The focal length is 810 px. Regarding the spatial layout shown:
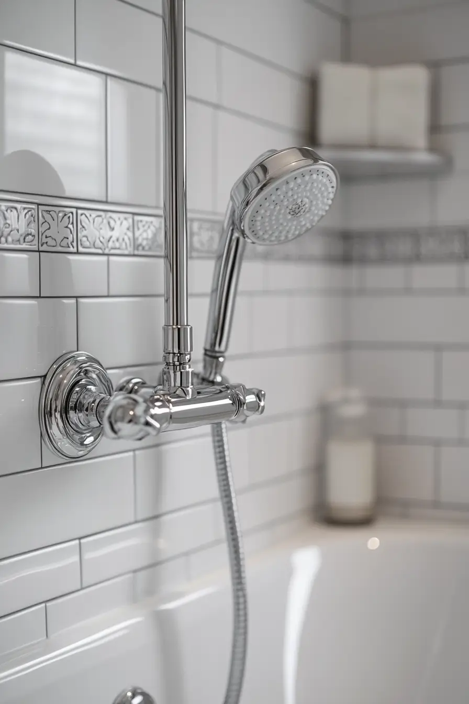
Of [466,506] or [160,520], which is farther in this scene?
[466,506]

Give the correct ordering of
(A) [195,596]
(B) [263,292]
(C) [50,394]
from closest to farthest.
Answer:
(C) [50,394]
(A) [195,596]
(B) [263,292]

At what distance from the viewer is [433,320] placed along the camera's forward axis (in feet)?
5.03

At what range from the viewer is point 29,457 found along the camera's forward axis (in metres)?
0.91

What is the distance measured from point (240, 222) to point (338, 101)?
0.61m

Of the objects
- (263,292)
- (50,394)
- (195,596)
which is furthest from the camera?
(263,292)

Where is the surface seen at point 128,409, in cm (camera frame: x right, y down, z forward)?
(-10, 6, 77)

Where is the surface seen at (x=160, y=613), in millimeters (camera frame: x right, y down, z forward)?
(-96, 341, 1054)

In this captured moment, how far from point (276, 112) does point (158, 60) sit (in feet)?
1.10

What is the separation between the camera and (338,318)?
5.22 feet

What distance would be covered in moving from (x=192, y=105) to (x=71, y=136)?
270 mm

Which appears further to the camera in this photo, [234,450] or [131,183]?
[234,450]

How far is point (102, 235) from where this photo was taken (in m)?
0.99

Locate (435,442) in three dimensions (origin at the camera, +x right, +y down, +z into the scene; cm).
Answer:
(38, 17, 154)

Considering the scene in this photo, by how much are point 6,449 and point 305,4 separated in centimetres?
100

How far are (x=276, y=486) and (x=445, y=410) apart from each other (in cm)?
37

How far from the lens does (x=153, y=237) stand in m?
1.08

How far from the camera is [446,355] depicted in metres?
1.52

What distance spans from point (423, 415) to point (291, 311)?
346 millimetres

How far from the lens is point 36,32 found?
0.89m

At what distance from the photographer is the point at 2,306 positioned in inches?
34.0

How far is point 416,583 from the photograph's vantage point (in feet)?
4.49

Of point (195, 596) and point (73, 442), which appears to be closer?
point (73, 442)
